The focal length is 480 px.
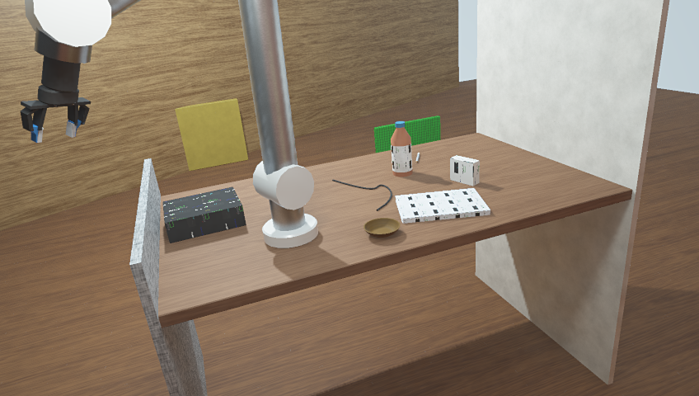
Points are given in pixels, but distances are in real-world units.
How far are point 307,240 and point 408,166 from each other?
0.51 metres

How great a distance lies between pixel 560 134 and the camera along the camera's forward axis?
4.913 ft

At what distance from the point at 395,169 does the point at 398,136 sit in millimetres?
110

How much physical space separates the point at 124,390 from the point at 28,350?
1.942 feet

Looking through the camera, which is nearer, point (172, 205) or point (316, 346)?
point (172, 205)

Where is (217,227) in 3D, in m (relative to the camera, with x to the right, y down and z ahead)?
(-0.352, 0.078, 1.280)

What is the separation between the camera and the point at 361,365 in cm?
172.4

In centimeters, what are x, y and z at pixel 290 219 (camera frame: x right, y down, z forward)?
(-14.2, 5.3, 116.2)

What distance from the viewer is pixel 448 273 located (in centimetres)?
222.4

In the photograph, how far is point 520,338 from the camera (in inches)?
69.83

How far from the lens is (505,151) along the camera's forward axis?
1.68m

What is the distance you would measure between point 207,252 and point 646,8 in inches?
47.52

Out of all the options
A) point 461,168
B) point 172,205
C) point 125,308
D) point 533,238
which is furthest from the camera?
point 125,308

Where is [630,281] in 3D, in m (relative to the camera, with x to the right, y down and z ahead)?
(1.189, 0.353, 2.034)

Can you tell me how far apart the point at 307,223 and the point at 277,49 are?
42.1 cm

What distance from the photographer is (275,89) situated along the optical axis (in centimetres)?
104.8

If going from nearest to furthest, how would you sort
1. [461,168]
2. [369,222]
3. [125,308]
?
[369,222]
[461,168]
[125,308]

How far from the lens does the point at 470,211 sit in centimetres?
122.5

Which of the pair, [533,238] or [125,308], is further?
[125,308]

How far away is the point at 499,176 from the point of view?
4.801 feet

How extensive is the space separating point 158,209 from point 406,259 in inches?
30.50

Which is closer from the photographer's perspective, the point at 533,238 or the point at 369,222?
the point at 369,222

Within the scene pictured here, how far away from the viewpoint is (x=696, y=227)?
7.880 ft
